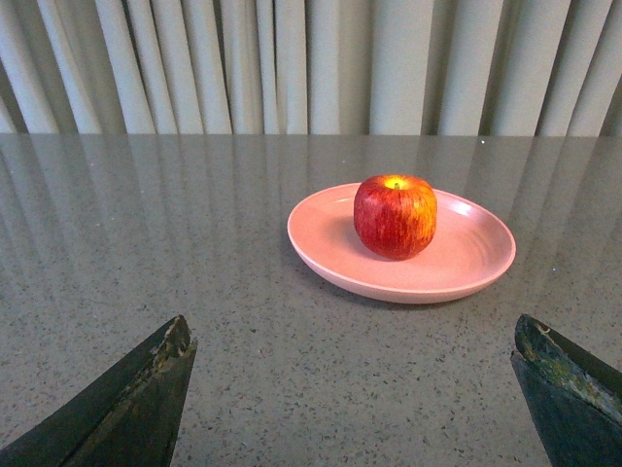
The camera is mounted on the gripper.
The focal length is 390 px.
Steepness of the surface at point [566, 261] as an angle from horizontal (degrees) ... 0
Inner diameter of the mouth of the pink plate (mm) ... 182
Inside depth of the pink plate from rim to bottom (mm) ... 24
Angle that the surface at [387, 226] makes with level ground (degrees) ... 88
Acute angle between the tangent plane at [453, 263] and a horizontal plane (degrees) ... 6
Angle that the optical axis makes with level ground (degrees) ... 29
